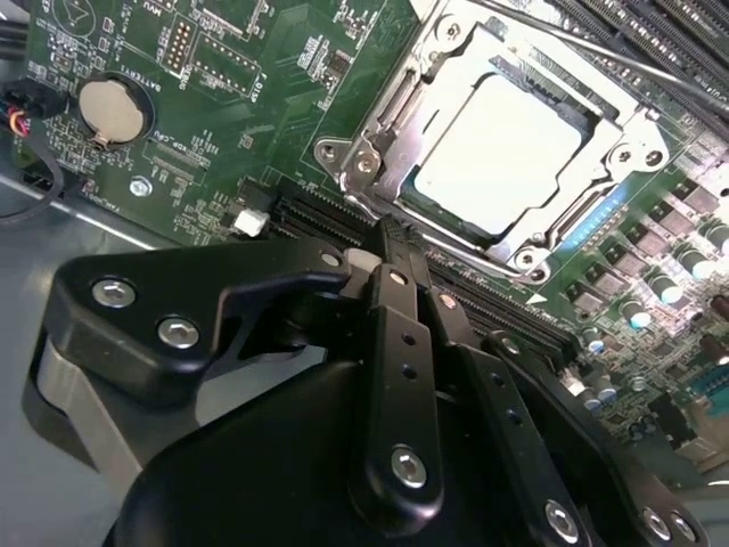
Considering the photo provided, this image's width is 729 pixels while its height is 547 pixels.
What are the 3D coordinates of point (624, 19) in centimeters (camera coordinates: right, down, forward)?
(7.5, -7.2, 12.7)

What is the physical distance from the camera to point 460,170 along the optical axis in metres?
0.148

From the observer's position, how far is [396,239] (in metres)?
0.145

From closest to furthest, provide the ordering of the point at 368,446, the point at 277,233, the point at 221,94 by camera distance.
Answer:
the point at 368,446, the point at 221,94, the point at 277,233

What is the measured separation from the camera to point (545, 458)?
7.6 centimetres

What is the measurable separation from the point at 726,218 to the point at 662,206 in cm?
2.6

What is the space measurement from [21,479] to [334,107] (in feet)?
0.861

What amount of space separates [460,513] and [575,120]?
4.86 inches

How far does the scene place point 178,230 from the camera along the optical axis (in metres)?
0.173

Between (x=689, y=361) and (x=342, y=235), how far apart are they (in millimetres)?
168

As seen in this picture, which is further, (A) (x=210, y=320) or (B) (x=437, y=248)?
(B) (x=437, y=248)

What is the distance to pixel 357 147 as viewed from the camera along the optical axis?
148 millimetres

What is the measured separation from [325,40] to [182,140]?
0.059m

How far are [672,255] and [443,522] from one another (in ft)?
0.516

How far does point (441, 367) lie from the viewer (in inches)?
4.09

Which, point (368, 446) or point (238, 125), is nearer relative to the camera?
point (368, 446)

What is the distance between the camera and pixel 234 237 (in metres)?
0.154

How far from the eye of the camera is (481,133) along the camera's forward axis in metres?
0.140

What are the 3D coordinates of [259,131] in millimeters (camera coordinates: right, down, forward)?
(-34, -47, 151)

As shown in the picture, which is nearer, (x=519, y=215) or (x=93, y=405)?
(x=93, y=405)

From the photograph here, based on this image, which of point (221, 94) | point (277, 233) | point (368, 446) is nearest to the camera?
point (368, 446)

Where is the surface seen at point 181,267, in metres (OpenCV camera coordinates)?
(-0.033, -0.001, 0.083)

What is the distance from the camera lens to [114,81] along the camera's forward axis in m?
0.138
